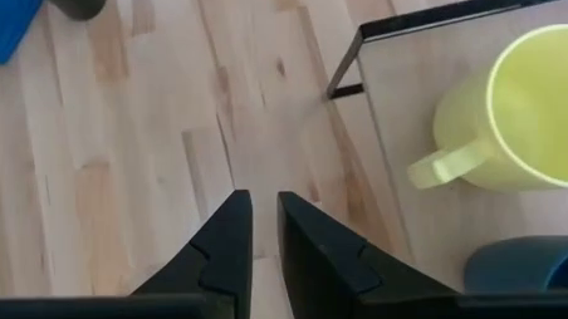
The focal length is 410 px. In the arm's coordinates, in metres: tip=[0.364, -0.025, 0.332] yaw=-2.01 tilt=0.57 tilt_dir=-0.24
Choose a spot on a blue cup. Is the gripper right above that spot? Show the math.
Blue cup: at (542, 263)
Spot straight below the gripper: (282, 217)
Offset right in the picture ≈ 0.124 m
Offset up in the picture ≈ -0.024 m
Picture right, in the arm's axes = (cos(yaw), sin(yaw)) = (cos(-2.01), sin(-2.01)) = (-0.425, -0.905)
Picture up, in the arm's axes = (-sin(yaw), cos(yaw)) = (0.905, -0.425)
Move = offset right × picture right + offset up × picture up = 0.124 × (-0.425, -0.905) + (-0.024) × (0.905, -0.425) = (-0.074, -0.102) m
New position = tip + move = (0.364, -0.025) + (-0.074, -0.102) = (0.290, -0.127) m
Distance to move = √((-0.074)² + (-0.102)²) = 0.126 m
Lined up (within 0.02 m)? 0.126 ≥ 0.02, so no
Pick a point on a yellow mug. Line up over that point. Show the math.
Yellow mug: at (535, 121)
Spot straight below the gripper: (282, 217)
Offset right in the picture ≈ 0.173 m
Offset up in the picture ≈ 0.062 m
Picture right, in the arm's axes = (cos(yaw), sin(yaw)) = (cos(-2.01), sin(-2.01)) = (-0.425, -0.905)
Picture up, in the arm's axes = (-sin(yaw), cos(yaw)) = (0.905, -0.425)
Move = offset right × picture right + offset up × picture up = 0.173 × (-0.425, -0.905) + 0.062 × (0.905, -0.425) = (-0.017, -0.183) m
New position = tip + move = (0.364, -0.025) + (-0.017, -0.183) = (0.347, -0.208) m
Distance to move = √((-0.017)² + (-0.183)²) = 0.184 m
Lined up to begin with (within 0.02 m)? 0.184 ≥ 0.02, so no
